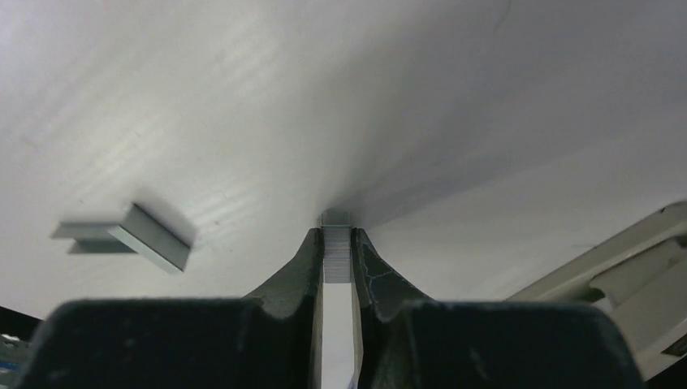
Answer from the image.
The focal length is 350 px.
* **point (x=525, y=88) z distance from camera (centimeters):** 10.5
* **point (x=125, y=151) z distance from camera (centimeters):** 12.2
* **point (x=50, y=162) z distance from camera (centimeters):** 12.6
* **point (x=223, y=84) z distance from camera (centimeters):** 10.4
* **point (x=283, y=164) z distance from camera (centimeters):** 12.7
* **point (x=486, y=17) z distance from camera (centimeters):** 9.0
